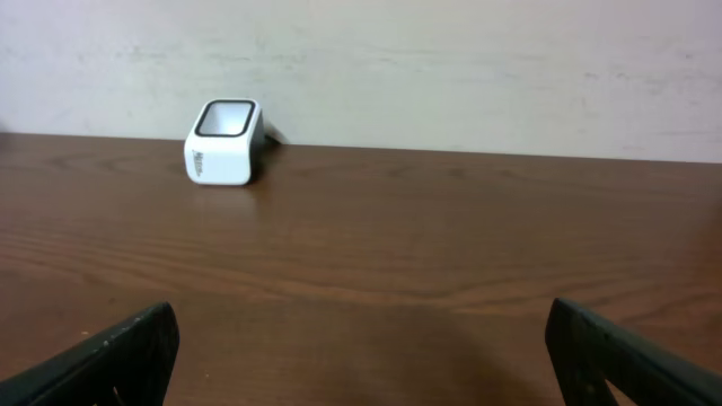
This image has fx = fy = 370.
depth from camera for the boxy white scanner
About 47.0 cm.
What lateral correction lines the TCP up with the boxy white scanner?
It's 17.4 cm left.
